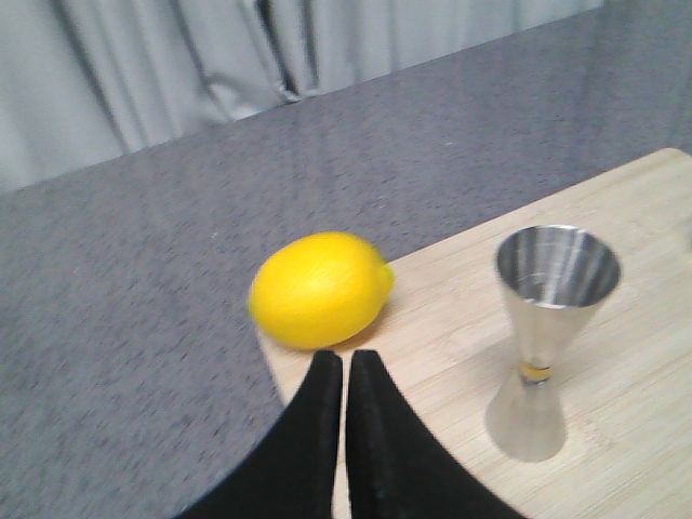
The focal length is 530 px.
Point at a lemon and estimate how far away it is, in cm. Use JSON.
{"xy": [320, 289], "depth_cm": 29.9}
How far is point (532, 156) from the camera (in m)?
0.51
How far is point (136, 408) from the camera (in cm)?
34.1
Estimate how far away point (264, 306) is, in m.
0.31
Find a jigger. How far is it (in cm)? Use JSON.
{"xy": [558, 273], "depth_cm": 22.8}
